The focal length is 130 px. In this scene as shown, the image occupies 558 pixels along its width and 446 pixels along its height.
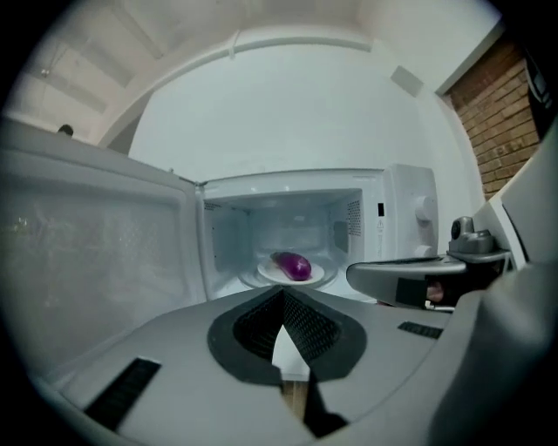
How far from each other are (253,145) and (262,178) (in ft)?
1.585

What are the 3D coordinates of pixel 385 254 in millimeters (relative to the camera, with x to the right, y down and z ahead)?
(170, 53, 176)

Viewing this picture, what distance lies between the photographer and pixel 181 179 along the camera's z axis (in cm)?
17.4

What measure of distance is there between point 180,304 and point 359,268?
0.815 ft

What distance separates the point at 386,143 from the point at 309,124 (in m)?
0.403

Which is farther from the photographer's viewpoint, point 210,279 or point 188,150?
point 188,150

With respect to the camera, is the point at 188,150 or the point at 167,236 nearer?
the point at 167,236

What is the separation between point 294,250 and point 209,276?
287 millimetres

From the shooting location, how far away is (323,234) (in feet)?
1.424

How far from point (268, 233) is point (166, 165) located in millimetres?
791

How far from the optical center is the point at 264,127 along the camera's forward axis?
1.857 feet

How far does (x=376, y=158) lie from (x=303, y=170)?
1.836ft

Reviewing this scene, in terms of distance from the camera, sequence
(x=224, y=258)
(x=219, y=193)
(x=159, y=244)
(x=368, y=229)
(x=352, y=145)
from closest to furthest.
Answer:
(x=159, y=244)
(x=368, y=229)
(x=219, y=193)
(x=224, y=258)
(x=352, y=145)

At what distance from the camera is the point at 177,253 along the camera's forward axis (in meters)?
0.164

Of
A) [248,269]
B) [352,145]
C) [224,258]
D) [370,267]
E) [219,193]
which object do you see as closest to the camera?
[370,267]

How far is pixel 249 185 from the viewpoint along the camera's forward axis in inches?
8.09

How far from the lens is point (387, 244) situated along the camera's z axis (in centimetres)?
17.4

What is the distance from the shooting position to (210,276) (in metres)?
0.232

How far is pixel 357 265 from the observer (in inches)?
4.75

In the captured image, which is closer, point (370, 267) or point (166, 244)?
point (370, 267)

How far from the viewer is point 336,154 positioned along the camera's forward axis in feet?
1.722

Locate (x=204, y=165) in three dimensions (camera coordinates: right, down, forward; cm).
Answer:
(-39.0, -29.5, 59.6)

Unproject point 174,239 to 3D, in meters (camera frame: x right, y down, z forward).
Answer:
(-0.153, 0.025, 0.161)
